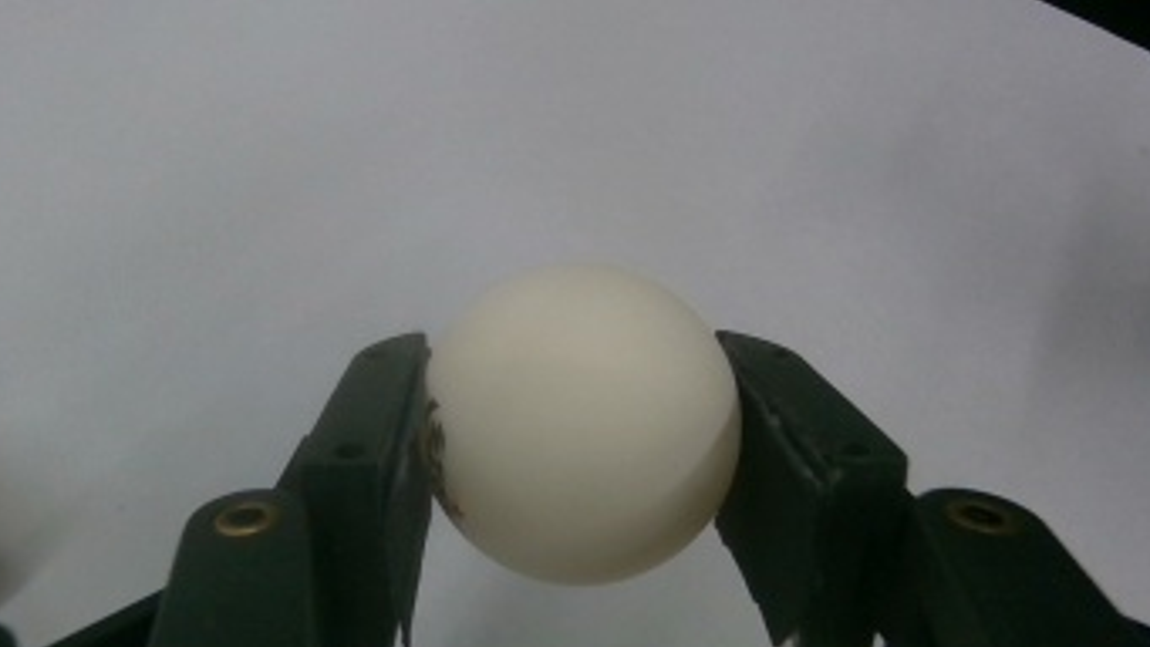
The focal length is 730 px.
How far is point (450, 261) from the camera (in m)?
0.209
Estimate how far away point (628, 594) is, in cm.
16.4
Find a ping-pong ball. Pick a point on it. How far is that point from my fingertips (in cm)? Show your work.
Where the fingertips would meet: pixel (561, 396), depth: about 11.4 cm
Ping-pong ball: pixel (581, 382), depth: about 7.0 cm
Forward = object depth - fingertip depth = 7.0 - 11.4 = -4.4 cm
Right of the fingertips: about -0.2 cm
Down from the fingertips: about -0.4 cm
Distance = sqrt(forward^2 + right^2 + down^2) = sqrt((-4.4)^2 + (-0.2)^2 + (-0.4)^2) = 4.4 cm
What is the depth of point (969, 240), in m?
0.249
